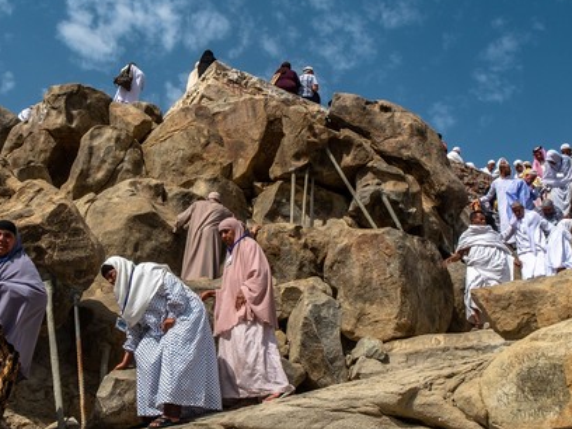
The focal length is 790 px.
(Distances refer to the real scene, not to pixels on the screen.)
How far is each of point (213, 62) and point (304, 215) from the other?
4535 millimetres

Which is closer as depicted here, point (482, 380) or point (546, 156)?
point (482, 380)

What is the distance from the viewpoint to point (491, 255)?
9.36 m

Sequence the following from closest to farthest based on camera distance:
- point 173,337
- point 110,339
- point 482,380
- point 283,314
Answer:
point 482,380
point 173,337
point 110,339
point 283,314

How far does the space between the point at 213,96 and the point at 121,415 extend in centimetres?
980

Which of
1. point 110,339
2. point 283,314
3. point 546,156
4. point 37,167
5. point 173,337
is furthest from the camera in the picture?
point 546,156

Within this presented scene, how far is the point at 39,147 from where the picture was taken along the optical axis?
14.2m

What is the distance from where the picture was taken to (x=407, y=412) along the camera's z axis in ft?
16.0

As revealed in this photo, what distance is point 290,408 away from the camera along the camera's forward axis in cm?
512

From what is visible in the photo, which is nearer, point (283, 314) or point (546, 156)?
point (283, 314)

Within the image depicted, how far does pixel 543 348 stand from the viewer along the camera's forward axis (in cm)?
458

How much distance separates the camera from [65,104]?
46.9 ft

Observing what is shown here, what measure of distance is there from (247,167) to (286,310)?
211 inches

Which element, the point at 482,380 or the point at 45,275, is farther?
the point at 45,275

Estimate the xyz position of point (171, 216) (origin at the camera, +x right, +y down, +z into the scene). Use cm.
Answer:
(-144, 3, 994)

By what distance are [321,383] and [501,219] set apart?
8176 mm

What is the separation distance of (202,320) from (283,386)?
0.84 m

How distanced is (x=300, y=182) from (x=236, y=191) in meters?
1.23

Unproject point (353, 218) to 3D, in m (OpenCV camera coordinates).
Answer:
(1.11, 0.06, 13.09)

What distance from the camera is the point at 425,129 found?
47.4 ft

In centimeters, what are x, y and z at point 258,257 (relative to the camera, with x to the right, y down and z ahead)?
(-23, 36, 672)

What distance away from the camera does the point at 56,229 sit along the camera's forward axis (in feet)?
21.8

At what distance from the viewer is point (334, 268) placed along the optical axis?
30.1 ft
